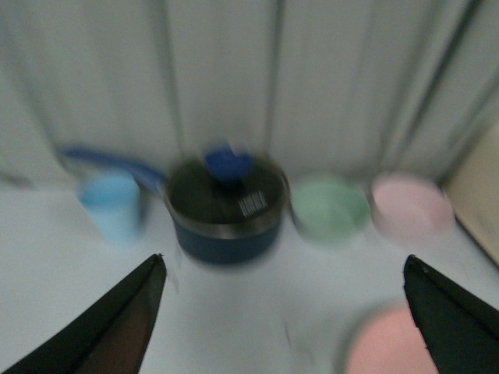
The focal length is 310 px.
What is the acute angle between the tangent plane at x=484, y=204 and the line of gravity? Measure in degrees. 1 degree
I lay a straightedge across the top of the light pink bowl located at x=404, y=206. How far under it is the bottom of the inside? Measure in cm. 3.6 cm
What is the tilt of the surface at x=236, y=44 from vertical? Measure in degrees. 6 degrees
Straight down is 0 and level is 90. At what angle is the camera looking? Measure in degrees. 51 degrees
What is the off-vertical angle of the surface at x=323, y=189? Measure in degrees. 26 degrees
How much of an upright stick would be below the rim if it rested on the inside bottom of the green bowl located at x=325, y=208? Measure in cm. 3.8 cm
